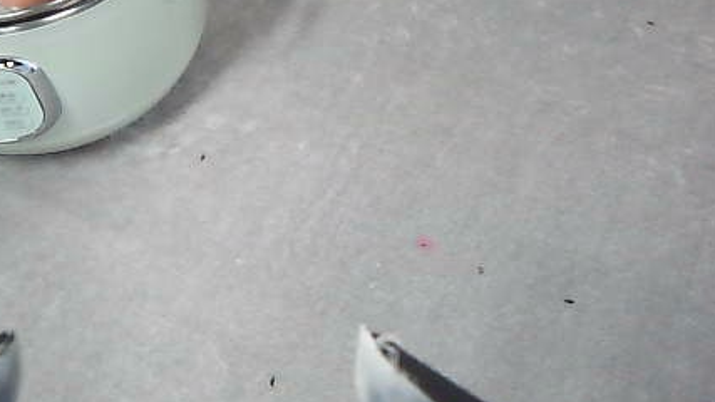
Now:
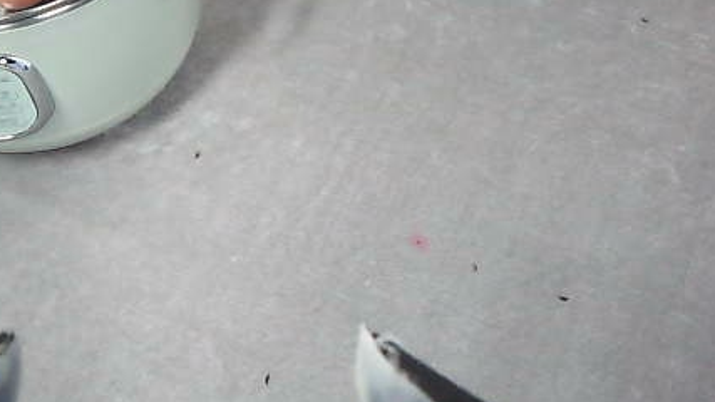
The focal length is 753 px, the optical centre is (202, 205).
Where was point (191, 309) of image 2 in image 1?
[196, 311]
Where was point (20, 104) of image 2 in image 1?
[27, 106]
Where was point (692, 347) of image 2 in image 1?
[698, 350]
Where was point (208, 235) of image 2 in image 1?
[213, 237]
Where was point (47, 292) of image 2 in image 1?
[53, 294]
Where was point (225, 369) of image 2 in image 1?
[230, 371]
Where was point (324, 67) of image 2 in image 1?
[329, 70]
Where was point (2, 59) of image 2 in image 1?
[9, 61]
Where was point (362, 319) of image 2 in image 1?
[366, 320]
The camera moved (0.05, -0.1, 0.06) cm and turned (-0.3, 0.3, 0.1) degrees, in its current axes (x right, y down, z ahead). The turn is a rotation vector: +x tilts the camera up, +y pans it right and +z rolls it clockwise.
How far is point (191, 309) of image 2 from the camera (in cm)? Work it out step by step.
Same point in image 1: (196, 311)
Lens distortion: small
Without the rotation = (196, 311) rotated by (0.3, -0.3, -0.1) degrees = (192, 307)
Disparity in y = 307 - 309 = -2 px, too small to triangulate
Depth by eye ≈ 46.3 cm
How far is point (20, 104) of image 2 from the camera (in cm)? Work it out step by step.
Same point in image 1: (27, 106)
Lens distortion: small
Without the rotation = (27, 106) rotated by (0.3, -0.3, -0.1) degrees = (23, 102)
Disparity in x = 23 - 20 = 3 px, too small to triangulate
Depth by eye ≈ 44.6 cm
